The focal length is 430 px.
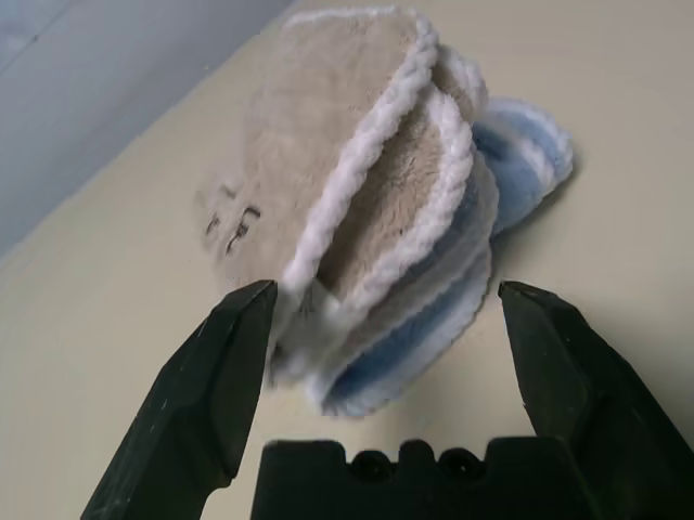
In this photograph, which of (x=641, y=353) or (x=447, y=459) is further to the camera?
(x=641, y=353)

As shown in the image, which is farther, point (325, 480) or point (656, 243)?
point (656, 243)

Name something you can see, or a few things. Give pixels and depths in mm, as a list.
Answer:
- folded light-blue cloth (521, 152): 178 mm

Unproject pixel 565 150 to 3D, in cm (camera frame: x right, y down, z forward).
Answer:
(9.5, -4.6, 18.0)

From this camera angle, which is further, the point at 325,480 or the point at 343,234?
the point at 343,234

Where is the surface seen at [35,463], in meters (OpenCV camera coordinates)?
(-0.221, 0.147, 0.306)

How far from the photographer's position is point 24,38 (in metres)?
0.700

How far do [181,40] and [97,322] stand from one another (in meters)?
0.533

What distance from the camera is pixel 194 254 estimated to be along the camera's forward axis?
385mm

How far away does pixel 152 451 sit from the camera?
0.217 feet

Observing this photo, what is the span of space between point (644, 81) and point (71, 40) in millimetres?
827

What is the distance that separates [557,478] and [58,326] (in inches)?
21.28

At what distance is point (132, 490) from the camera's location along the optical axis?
6.1 centimetres

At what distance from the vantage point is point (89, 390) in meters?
0.334

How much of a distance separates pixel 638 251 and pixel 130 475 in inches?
6.76

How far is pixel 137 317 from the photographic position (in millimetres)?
369

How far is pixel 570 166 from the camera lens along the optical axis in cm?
18.3

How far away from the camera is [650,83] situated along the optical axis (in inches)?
8.06
